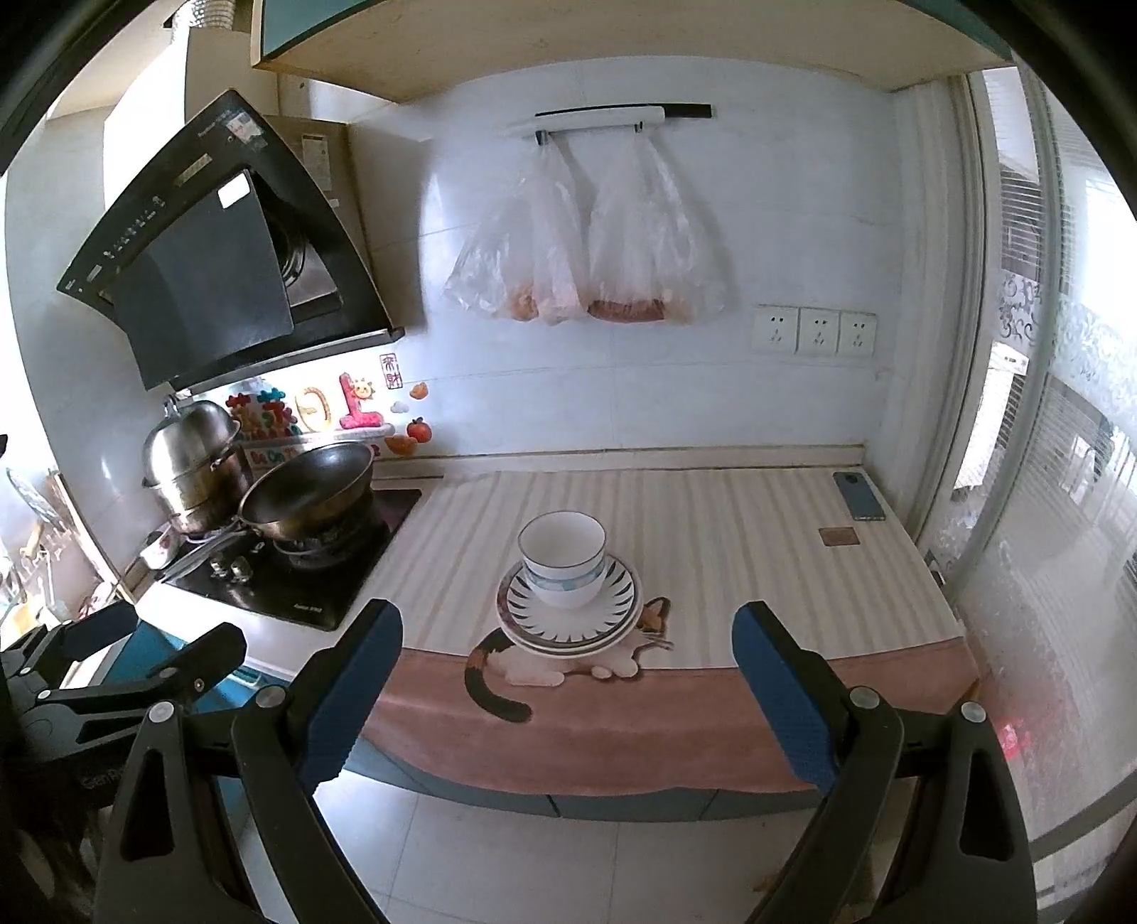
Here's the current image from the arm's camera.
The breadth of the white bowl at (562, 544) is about one hundred ten millimetres.
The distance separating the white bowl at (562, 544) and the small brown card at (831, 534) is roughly five hundred millimetres.
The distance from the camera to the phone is seven hundred sixty-five millimetres.
